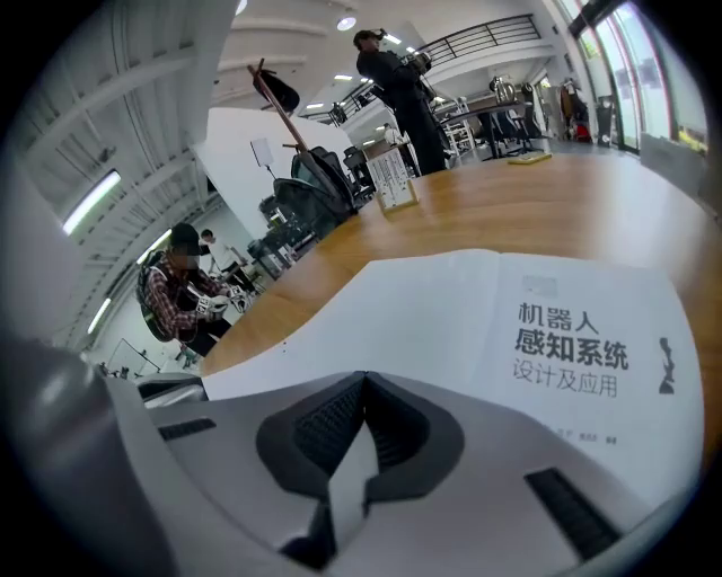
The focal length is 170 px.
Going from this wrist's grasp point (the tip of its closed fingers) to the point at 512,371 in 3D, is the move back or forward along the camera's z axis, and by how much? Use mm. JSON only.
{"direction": "back", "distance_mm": 32}

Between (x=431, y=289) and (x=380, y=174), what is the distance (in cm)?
37.7

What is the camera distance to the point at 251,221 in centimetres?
241.4

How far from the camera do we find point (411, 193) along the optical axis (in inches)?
15.11

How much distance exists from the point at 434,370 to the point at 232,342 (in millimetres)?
394

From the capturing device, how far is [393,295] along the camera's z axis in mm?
180

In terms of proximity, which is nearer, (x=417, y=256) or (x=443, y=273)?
(x=443, y=273)

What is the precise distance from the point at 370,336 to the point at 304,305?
152 mm

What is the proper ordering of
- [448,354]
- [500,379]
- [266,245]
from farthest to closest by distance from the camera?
1. [266,245]
2. [448,354]
3. [500,379]

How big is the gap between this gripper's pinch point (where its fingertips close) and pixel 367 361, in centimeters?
3.3

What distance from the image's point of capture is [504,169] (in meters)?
0.32

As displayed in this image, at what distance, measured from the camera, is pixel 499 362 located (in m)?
0.08

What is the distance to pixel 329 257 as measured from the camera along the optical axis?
0.38 m

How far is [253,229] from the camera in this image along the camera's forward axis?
246.0cm

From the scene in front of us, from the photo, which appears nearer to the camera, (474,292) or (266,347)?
(474,292)

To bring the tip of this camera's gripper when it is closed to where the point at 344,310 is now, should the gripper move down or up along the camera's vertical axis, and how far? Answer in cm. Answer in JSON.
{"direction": "up", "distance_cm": 2.9}

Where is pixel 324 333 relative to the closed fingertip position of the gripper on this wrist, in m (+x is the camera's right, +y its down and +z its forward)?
(-0.040, -0.004, 0.082)

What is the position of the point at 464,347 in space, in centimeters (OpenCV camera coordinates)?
(6.7, 3.9, 10.2)

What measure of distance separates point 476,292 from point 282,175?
12.455 ft

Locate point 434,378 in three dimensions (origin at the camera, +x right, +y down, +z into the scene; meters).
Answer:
(0.050, 0.064, 0.111)

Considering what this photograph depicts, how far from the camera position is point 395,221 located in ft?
1.16

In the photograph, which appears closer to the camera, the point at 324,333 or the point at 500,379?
the point at 500,379

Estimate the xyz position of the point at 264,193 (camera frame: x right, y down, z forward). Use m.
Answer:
(-1.770, -1.711, 2.516)

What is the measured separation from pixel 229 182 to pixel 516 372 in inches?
137.77

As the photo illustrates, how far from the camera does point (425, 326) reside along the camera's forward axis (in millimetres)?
132

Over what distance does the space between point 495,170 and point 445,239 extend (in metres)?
0.38

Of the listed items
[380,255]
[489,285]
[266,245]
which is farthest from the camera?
[266,245]
